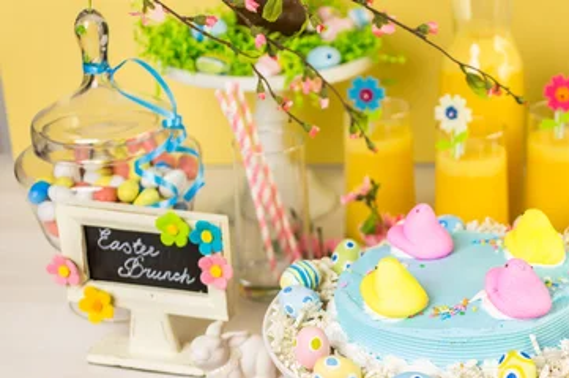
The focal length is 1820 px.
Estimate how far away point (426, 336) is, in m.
1.468
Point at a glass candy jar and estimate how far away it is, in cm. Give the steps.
Pixel: (107, 142)
Edges: (79, 13), (126, 202)
Apparent span = sqrt((126 - 79)^2 + (202 - 13)^2) = 195 px
Actual span: about 18.0 cm
Distance from the camera = focal length * actual span / apparent span = 1820 * 18.0 / 195 = 168.0 cm
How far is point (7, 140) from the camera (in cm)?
215.0
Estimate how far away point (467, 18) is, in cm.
183.0
